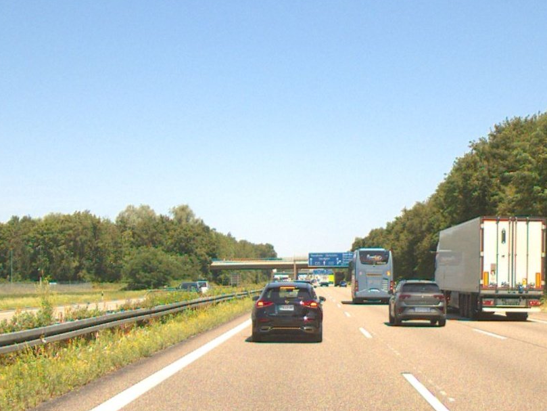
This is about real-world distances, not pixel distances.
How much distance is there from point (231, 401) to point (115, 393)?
2.01m

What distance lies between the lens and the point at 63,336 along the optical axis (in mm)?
21451

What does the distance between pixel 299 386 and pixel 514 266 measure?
27447 mm

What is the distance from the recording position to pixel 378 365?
20.2 meters

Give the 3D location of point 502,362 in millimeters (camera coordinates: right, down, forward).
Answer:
(4414, 2889, 20784)

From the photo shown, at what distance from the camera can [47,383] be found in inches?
595

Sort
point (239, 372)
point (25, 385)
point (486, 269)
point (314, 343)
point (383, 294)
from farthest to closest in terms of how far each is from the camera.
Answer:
1. point (383, 294)
2. point (486, 269)
3. point (314, 343)
4. point (239, 372)
5. point (25, 385)

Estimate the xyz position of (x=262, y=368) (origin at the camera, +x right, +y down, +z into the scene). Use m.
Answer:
(-0.19, 2.78, 19.49)

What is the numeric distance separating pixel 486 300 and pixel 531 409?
29211 mm

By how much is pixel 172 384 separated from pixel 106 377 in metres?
1.67

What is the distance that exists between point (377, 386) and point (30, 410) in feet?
17.7

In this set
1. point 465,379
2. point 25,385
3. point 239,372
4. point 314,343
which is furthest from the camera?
point 314,343

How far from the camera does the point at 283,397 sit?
48.1ft

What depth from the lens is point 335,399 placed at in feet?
46.7

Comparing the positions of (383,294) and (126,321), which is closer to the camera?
(126,321)

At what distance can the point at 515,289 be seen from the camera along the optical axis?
4165 centimetres

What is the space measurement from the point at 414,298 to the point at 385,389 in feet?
67.9

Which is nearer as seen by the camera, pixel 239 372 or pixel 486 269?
pixel 239 372

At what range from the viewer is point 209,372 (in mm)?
18577

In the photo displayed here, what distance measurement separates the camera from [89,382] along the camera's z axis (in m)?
16.1

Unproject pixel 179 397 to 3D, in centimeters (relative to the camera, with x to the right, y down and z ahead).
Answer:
(-126, 245, 1460)

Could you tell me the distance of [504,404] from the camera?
13.8m

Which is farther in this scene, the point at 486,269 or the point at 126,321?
the point at 486,269
